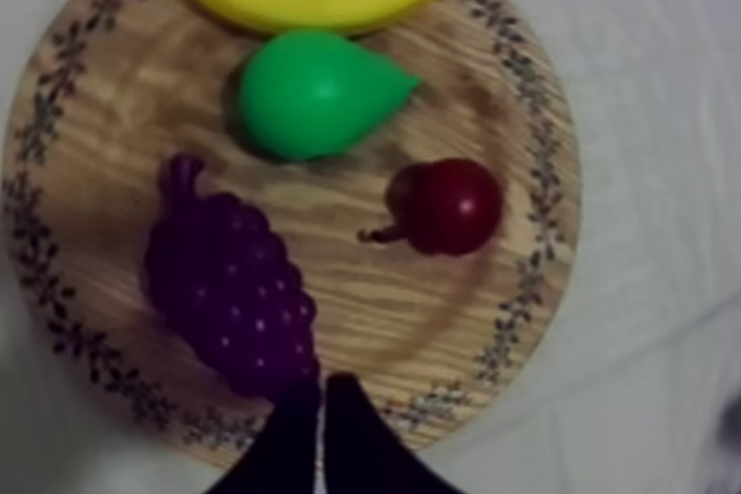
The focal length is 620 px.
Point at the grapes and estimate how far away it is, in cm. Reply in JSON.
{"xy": [233, 294], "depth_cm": 27.9}
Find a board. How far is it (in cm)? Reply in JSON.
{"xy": [407, 317], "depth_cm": 33.8}
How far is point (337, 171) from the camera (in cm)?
33.3
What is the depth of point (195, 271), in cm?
27.9
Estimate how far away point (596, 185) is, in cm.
36.2
